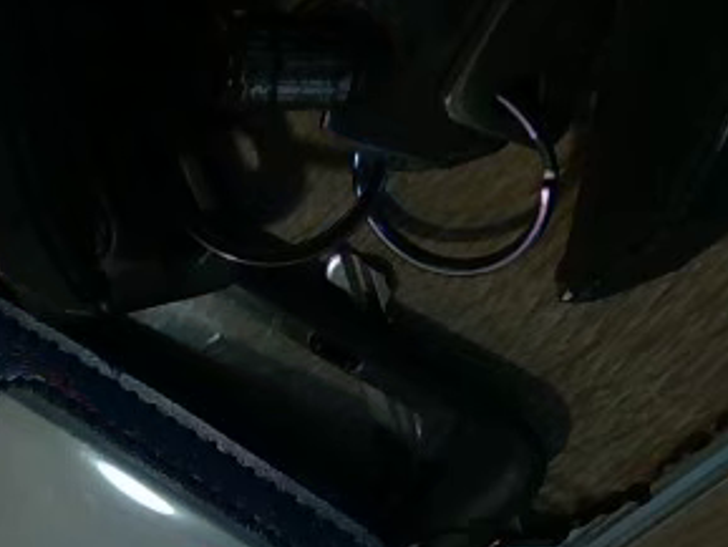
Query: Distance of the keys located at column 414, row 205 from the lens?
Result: 12.7 cm
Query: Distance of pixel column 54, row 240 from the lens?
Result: 8.9 cm
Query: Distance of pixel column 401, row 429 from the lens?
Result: 14.2 cm
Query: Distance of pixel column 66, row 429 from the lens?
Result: 13.5 cm
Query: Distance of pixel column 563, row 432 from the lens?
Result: 14.3 cm
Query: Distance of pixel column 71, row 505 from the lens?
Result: 14.0 cm
